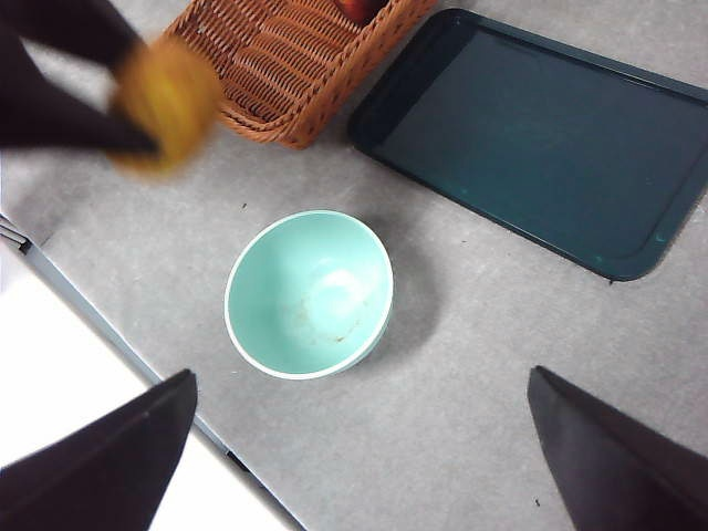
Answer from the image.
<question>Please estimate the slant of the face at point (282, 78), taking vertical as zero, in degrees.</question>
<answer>88 degrees</answer>
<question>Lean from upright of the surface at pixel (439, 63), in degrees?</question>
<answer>90 degrees</answer>
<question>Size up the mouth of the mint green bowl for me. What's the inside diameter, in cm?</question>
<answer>11 cm</answer>
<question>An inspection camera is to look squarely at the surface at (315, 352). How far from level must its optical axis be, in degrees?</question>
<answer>43 degrees</answer>
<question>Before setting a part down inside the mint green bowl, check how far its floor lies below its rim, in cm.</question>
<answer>6 cm</answer>
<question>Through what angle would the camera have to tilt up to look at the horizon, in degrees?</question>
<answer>62 degrees</answer>
